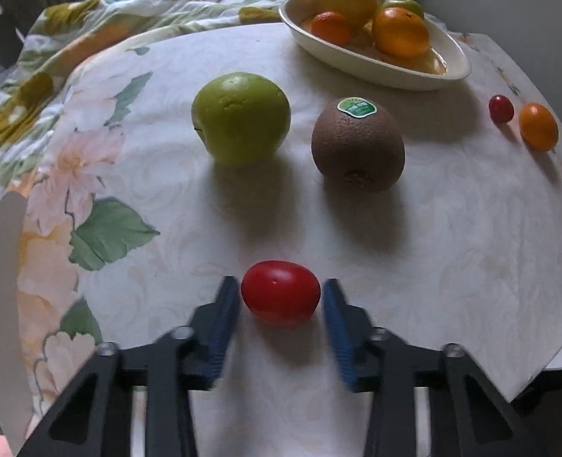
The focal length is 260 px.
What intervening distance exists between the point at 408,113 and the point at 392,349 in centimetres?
17.7

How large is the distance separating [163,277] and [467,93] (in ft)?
1.04

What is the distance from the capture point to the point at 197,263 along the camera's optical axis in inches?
5.16

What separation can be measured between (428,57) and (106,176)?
1.064 feet

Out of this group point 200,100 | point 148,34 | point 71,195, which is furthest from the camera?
point 148,34

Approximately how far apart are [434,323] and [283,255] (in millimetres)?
93

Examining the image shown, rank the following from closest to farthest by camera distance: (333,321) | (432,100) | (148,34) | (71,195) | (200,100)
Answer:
(333,321)
(200,100)
(71,195)
(432,100)
(148,34)

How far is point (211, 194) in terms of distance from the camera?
0.477ft

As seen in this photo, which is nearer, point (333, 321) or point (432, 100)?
point (333, 321)

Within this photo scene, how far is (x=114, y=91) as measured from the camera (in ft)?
0.61

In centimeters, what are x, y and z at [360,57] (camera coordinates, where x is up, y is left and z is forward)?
(11.9, -5.6, 14.8)

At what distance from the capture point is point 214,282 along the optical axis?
5.03 inches

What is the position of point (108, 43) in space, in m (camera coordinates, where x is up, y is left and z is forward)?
(0.530, 0.503, 0.484)

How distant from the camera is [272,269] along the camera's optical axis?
109mm

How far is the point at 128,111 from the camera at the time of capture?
0.17 m

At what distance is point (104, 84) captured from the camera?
191 millimetres

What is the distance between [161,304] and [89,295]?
5.2cm

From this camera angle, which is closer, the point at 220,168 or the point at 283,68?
the point at 220,168

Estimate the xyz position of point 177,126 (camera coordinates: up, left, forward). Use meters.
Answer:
(0.072, 0.074, 0.165)

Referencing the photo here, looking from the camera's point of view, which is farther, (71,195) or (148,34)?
(148,34)

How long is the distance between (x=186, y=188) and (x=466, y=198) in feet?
0.61

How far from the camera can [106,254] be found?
0.429 ft

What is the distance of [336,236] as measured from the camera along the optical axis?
138 millimetres
